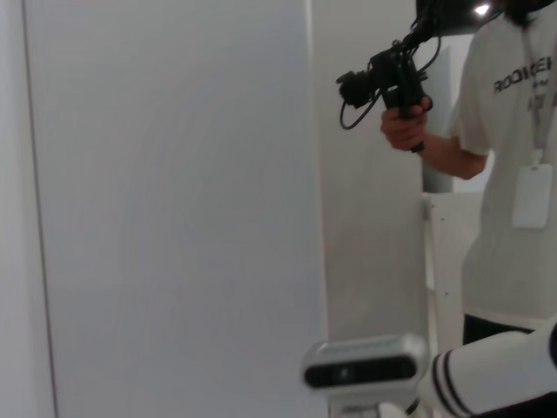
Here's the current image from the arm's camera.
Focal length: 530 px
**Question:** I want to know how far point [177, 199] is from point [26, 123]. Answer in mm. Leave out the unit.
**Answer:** 233

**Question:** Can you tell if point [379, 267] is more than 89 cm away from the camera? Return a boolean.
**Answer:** true

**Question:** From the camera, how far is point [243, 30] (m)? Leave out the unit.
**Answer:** 0.702

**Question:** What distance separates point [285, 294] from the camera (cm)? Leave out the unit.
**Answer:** 73.7

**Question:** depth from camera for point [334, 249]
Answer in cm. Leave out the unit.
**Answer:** 177.0

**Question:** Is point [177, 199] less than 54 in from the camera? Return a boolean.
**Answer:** true

